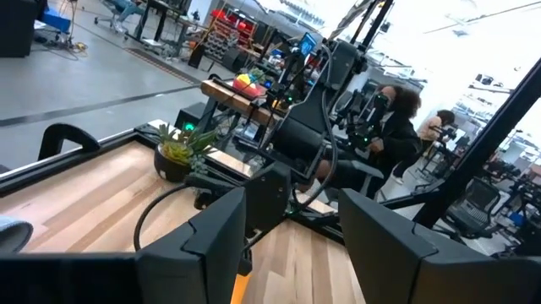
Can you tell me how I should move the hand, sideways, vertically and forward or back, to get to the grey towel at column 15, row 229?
25 cm to the left, 10 cm down and 12 cm forward in the gripper frame.
